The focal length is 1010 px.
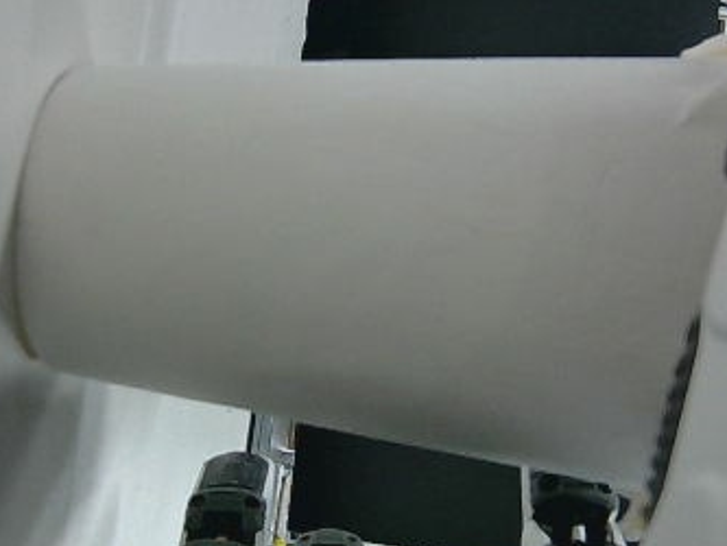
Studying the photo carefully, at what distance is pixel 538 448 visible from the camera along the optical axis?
0.463 ft

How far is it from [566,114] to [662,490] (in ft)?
0.21

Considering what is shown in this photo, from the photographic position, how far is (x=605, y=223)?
12.8 cm

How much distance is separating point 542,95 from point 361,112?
0.03 metres

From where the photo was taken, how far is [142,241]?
0.467 feet

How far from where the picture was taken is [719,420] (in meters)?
0.08

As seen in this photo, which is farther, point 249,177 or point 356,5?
point 356,5

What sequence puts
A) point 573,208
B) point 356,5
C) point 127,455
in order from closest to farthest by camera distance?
point 573,208
point 127,455
point 356,5

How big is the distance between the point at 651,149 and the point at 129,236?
71 millimetres

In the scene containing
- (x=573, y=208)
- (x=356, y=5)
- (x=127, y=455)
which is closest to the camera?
(x=573, y=208)

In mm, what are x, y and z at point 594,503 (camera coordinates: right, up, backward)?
(38, -38, -166)

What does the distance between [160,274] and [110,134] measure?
0.073 ft

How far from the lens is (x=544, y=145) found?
13.3cm

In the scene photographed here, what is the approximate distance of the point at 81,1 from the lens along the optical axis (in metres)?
0.17

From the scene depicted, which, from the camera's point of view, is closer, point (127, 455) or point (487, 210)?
point (487, 210)

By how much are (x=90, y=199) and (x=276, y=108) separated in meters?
0.03

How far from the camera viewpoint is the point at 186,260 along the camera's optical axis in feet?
0.46

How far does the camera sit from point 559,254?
12.9 cm

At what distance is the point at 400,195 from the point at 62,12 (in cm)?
6.3

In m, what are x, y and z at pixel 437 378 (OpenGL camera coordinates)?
(0.010, -0.014, -0.137)

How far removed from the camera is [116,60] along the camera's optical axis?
7.68 inches

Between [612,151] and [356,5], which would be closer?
[612,151]

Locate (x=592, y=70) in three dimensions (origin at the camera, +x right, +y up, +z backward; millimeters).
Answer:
(31, 27, -140)
